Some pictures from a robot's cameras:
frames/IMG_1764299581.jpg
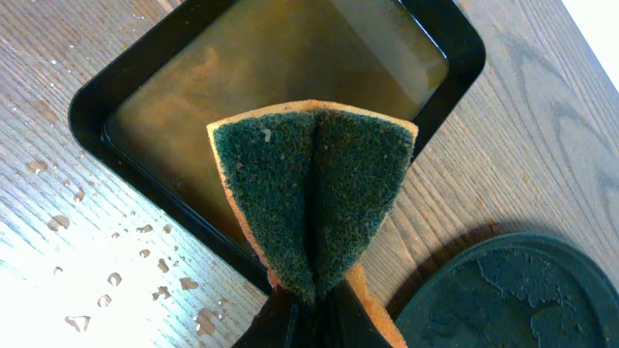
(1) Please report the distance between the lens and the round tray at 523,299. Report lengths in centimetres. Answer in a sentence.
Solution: In this image, the depth of the round tray at 523,299 is roughly 32.7 centimetres.
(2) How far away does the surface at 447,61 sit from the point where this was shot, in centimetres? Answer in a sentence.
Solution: Seen from the camera, the surface at 447,61 lies at a depth of 29.4 centimetres.
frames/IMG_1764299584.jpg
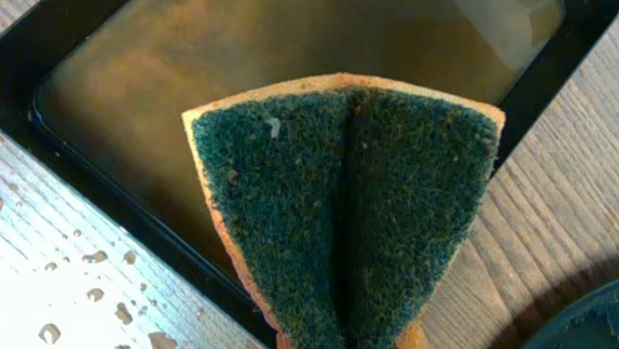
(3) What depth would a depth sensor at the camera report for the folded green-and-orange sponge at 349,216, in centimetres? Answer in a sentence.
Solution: Seen from the camera, the folded green-and-orange sponge at 349,216 lies at a depth of 7.9 centimetres.
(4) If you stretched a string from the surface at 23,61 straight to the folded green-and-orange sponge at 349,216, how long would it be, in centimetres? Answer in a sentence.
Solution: Measured point to point, the surface at 23,61 and the folded green-and-orange sponge at 349,216 are 17.5 centimetres apart.
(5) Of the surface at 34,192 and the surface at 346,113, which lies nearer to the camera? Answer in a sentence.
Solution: Depth-wise, of the surface at 34,192 and the surface at 346,113, the nearer is the surface at 346,113.
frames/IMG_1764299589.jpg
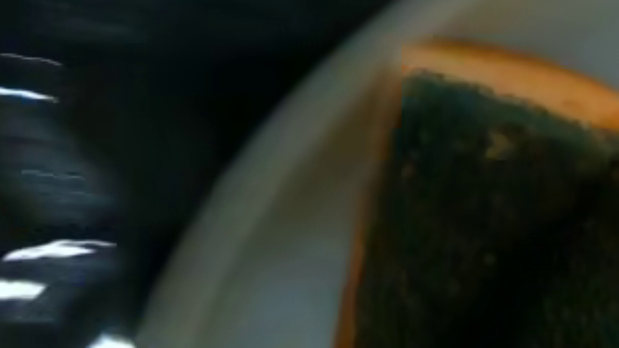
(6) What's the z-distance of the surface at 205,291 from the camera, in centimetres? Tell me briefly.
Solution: The depth of the surface at 205,291 is 9.3 centimetres.
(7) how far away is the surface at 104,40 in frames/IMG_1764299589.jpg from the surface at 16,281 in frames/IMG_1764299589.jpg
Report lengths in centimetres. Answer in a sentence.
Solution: distance from the surface at 16,281 in frames/IMG_1764299589.jpg to the surface at 104,40 in frames/IMG_1764299589.jpg is roughly 3.6 centimetres
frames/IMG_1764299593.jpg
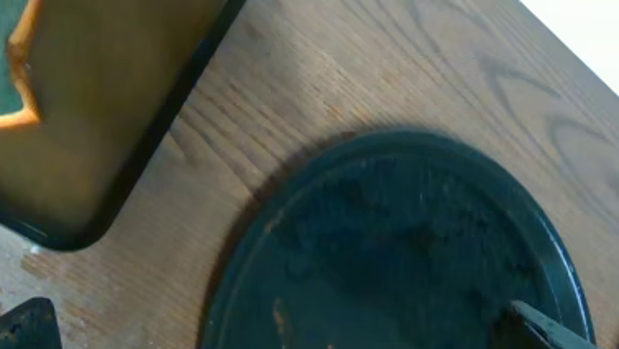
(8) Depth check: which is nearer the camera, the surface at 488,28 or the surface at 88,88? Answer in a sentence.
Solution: Comparing the surface at 488,28 and the surface at 88,88, the smaller distance from the camera belongs to the surface at 88,88.
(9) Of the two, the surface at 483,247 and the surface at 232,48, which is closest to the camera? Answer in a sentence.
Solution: Depth-wise, of the surface at 483,247 and the surface at 232,48, the nearer is the surface at 232,48.
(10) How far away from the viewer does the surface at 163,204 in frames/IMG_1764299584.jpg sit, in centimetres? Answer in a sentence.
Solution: Looking through the camera, the surface at 163,204 in frames/IMG_1764299584.jpg is about 23.0 centimetres away.
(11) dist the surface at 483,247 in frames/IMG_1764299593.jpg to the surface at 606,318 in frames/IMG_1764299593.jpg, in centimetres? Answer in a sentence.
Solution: A string stretched from the surface at 483,247 in frames/IMG_1764299593.jpg to the surface at 606,318 in frames/IMG_1764299593.jpg would measure 17.2 centimetres.
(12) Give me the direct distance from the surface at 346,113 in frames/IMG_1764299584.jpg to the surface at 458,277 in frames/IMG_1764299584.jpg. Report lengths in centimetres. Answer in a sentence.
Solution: Taking depth into account, the surface at 346,113 in frames/IMG_1764299584.jpg and the surface at 458,277 in frames/IMG_1764299584.jpg are 21.7 centimetres apart.
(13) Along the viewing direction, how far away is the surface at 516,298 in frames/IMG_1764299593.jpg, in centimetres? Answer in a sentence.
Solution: The distance from the camera to the surface at 516,298 in frames/IMG_1764299593.jpg comes out to 47.9 centimetres.
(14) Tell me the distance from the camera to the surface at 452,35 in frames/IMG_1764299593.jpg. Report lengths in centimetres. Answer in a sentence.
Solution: The distance from the camera to the surface at 452,35 in frames/IMG_1764299593.jpg is 50.1 centimetres.
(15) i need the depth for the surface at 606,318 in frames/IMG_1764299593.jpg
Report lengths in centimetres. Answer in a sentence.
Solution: From the look of it, the surface at 606,318 in frames/IMG_1764299593.jpg is 53.9 centimetres from the camera.
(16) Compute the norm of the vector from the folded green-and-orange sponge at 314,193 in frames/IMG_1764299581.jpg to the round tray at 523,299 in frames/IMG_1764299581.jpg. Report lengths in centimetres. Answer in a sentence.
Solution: The actual distance between the folded green-and-orange sponge at 314,193 in frames/IMG_1764299581.jpg and the round tray at 523,299 in frames/IMG_1764299581.jpg is close to 35.5 centimetres.
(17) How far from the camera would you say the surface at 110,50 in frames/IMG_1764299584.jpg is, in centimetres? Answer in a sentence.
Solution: The camera sees the surface at 110,50 in frames/IMG_1764299584.jpg at a depth of 22.5 centimetres.
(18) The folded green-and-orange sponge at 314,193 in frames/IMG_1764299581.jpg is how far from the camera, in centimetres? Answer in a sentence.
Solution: From where the picture was taken, the folded green-and-orange sponge at 314,193 in frames/IMG_1764299581.jpg is about 8.0 centimetres away.
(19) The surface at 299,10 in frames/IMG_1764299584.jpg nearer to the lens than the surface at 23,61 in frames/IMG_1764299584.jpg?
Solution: no
